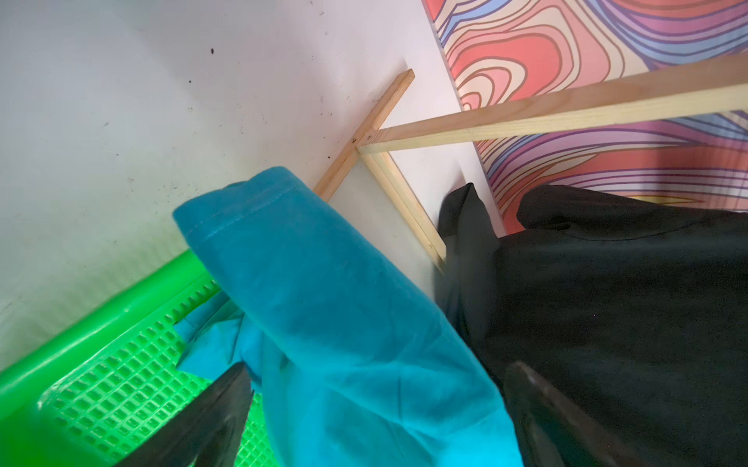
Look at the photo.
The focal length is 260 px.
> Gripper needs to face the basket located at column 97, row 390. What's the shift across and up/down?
Left: 20.3 cm and down: 9.6 cm
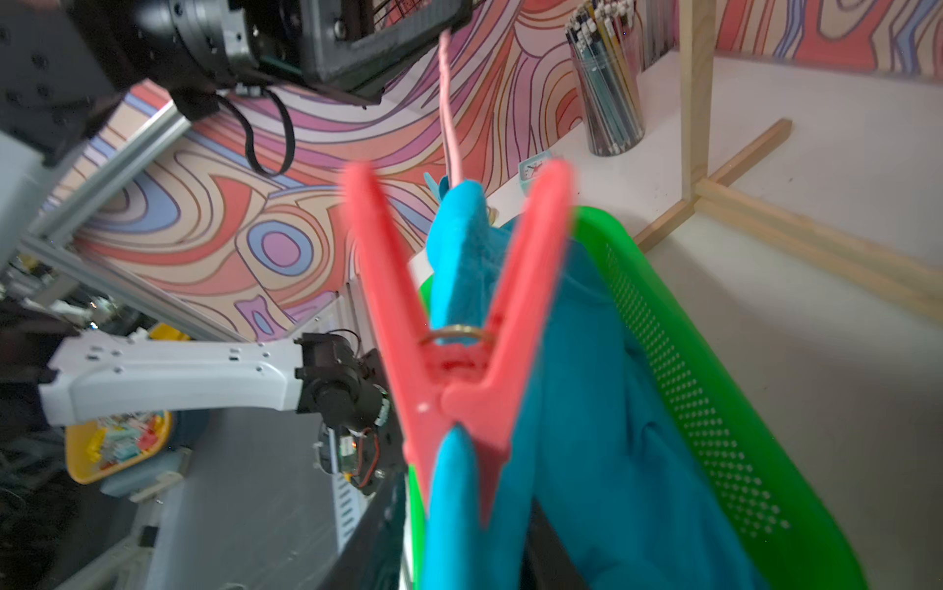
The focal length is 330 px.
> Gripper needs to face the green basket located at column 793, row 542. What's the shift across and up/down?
Right: 18.9 cm and down: 11.4 cm
